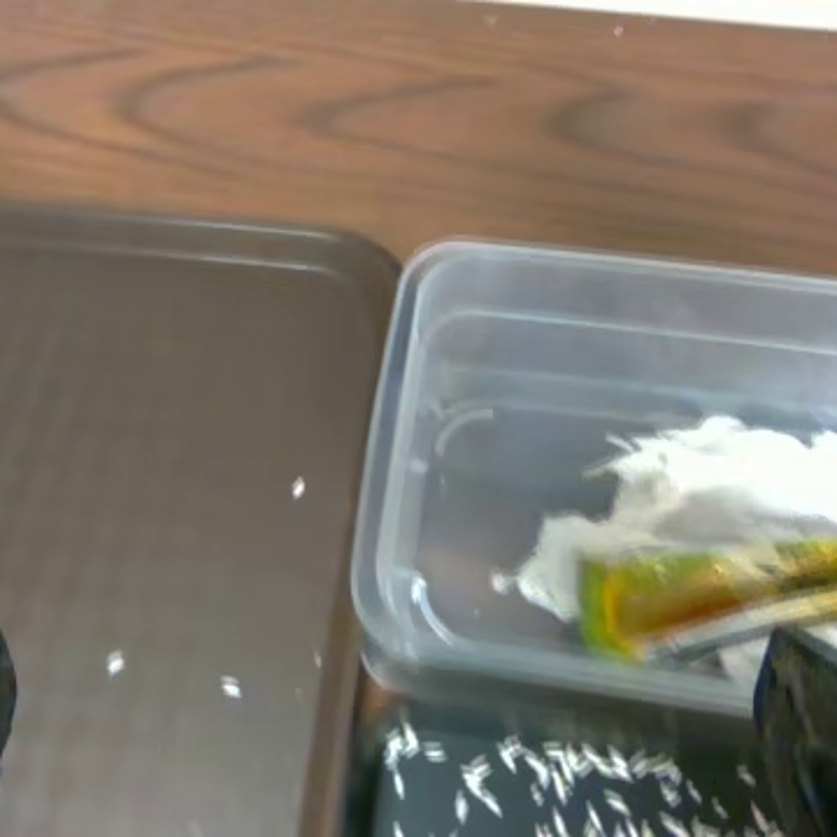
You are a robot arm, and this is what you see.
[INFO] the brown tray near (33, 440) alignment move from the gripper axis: left: 6.0 in, down: 3.1 in
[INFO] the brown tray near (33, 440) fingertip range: 11.3 in
